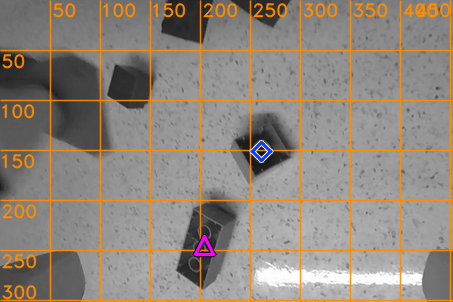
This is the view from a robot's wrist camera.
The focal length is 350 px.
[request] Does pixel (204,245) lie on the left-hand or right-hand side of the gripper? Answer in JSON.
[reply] {"answer": "left"}
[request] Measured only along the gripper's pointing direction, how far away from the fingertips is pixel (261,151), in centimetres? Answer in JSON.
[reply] {"answer_cm": 15.9}
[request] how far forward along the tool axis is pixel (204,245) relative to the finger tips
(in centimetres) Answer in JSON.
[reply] {"answer_cm": 14.7}
